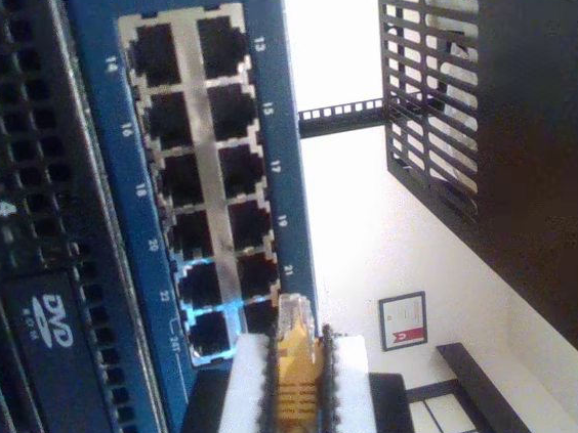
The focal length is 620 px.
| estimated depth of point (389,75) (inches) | 23.3 |
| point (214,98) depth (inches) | 5.6 |
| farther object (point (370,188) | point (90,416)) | point (370,188) |
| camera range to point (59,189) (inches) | 5.1 |
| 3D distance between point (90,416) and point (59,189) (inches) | 2.3 |
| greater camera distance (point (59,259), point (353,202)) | point (353,202) |
